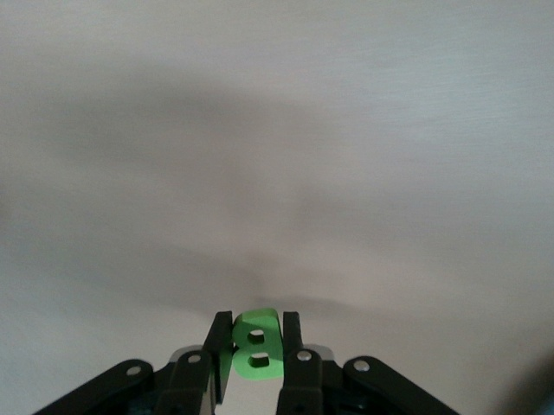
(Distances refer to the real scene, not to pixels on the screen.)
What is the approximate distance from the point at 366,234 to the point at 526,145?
86 millimetres

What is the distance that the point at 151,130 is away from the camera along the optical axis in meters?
0.157

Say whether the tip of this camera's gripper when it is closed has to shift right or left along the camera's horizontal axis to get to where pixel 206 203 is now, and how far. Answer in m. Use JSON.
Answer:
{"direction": "left", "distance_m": 0.025}

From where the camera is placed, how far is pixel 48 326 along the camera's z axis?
193 mm

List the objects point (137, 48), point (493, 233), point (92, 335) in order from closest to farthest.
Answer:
point (137, 48), point (493, 233), point (92, 335)

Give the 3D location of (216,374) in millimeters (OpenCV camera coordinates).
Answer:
(-23, 62, 124)

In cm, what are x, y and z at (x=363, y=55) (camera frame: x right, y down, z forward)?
(3.7, -6.7, 14.6)

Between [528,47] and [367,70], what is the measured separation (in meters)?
0.070

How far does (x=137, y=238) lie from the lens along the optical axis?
0.572 feet

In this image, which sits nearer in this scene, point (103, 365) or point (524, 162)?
point (524, 162)

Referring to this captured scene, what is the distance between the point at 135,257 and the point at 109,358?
0.072 meters

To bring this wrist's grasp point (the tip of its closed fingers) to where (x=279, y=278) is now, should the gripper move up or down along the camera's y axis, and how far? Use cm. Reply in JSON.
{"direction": "up", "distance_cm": 2.2}

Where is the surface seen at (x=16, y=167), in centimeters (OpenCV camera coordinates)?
(-12.9, -2.1, 16.4)

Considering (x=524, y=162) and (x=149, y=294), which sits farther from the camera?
(x=149, y=294)

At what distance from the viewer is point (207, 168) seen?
0.533 feet

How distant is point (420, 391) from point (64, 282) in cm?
18.2

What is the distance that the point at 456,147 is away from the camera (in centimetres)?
15.8

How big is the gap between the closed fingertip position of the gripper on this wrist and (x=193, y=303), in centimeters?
4.3

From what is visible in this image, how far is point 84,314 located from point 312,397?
157 millimetres

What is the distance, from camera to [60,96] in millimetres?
153

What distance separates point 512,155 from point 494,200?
23mm

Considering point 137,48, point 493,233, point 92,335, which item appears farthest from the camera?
point 92,335

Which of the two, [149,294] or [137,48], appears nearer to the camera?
[137,48]

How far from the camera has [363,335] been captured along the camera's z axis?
0.191m

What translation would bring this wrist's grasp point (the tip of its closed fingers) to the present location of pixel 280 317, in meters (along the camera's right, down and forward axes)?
(0.011, 0.001, 0.023)

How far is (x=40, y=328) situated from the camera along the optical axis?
19.3 cm

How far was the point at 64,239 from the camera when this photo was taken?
17.5cm
